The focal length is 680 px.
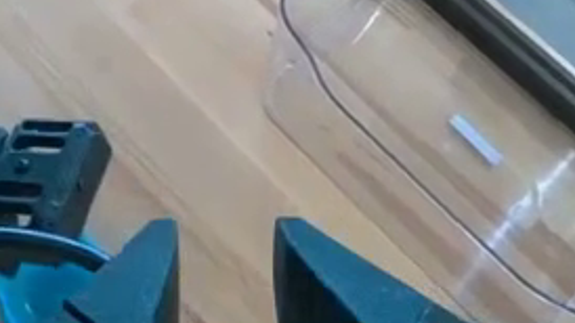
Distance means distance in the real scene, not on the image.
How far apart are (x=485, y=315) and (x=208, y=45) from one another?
24.1cm

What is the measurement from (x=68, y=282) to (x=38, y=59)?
153mm

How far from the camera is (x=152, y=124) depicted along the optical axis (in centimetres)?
42.6

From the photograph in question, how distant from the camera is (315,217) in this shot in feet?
1.418

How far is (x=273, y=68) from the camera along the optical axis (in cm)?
46.1

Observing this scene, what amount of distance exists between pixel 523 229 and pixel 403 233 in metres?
0.079

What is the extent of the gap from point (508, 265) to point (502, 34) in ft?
0.519

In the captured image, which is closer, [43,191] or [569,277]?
[43,191]

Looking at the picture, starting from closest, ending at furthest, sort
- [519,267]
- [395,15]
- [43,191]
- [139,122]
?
[43,191] < [139,122] < [519,267] < [395,15]

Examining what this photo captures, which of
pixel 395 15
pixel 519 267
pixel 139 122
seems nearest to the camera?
pixel 139 122

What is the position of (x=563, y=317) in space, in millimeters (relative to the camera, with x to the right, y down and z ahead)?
(163, 94, 449)

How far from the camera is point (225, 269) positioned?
1.332 ft

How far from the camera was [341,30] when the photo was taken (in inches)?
19.09

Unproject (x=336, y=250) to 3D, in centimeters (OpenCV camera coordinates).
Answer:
(0.6, 1.2, 9.5)

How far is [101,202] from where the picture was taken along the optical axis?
15.76 inches

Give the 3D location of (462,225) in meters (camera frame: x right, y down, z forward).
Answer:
(0.106, 0.040, 0.455)

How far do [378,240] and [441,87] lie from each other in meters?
0.121

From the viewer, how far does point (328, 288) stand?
8.2 centimetres

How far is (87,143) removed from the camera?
23.7cm

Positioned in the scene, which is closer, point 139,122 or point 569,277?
point 139,122

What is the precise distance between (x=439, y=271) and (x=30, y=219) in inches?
11.30

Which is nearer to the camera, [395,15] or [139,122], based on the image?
[139,122]

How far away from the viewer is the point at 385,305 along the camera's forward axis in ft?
0.256
